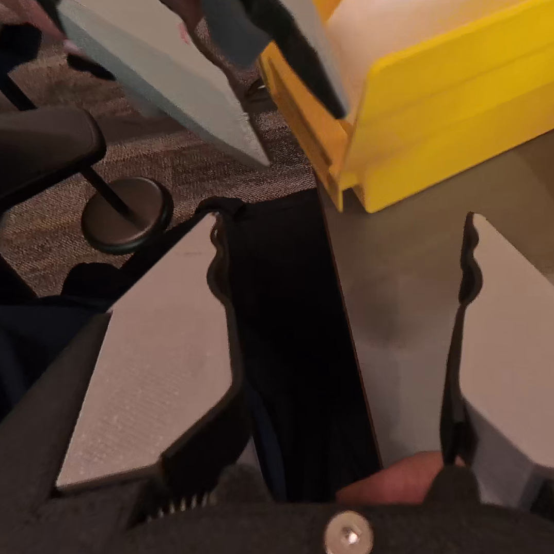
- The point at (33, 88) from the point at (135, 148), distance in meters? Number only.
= 0.515
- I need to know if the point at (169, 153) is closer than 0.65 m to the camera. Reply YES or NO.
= NO
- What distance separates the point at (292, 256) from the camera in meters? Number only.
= 0.416
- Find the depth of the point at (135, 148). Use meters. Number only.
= 1.341
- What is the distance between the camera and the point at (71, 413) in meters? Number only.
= 0.076
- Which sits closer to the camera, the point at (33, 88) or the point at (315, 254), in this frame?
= point at (315, 254)
